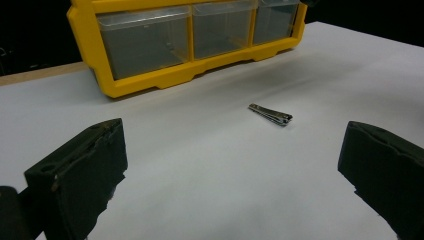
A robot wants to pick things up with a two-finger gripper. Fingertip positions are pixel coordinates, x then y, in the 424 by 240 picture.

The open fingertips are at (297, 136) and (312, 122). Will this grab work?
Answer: No

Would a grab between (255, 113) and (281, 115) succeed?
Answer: No

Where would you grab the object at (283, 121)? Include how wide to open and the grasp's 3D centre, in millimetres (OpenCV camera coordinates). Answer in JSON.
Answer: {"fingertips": [[261, 120], [274, 109]], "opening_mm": 33, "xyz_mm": [70, -7, 271]}

